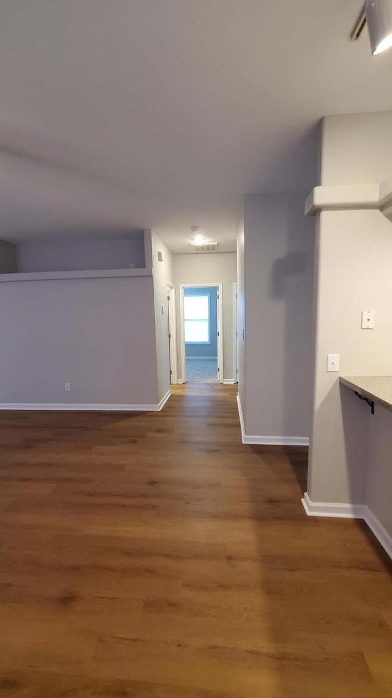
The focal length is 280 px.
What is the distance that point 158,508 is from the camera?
203 centimetres

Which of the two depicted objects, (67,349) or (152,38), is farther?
(67,349)

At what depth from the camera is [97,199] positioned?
2.82 m

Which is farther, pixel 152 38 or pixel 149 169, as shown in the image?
pixel 149 169

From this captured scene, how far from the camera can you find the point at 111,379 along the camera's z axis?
164 inches

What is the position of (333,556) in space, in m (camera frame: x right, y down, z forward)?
(0.79, 1.19, 1.60)

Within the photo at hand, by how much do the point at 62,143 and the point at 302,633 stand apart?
3.04m

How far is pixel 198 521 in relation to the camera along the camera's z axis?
6.23ft

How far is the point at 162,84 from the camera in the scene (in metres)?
1.41

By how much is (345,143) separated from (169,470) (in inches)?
108

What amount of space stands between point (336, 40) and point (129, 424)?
3.68 meters

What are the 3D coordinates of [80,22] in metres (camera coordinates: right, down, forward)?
(-0.46, -1.29, 1.10)

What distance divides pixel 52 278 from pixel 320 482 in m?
4.05

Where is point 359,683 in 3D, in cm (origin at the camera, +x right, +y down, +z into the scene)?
(62, 126, 105)

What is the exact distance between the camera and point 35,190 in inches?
101

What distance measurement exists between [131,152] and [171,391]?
3.80m

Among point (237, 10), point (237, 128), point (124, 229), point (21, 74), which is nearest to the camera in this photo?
point (237, 10)

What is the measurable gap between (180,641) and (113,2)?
2.55 meters

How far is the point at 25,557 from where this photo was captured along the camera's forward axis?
1646mm

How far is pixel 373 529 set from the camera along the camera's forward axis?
1.79m

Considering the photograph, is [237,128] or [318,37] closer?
[318,37]

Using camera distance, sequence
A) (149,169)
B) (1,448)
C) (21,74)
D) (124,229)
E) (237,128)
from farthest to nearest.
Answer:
(124,229) → (1,448) → (149,169) → (237,128) → (21,74)

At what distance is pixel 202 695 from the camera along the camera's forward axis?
1020mm
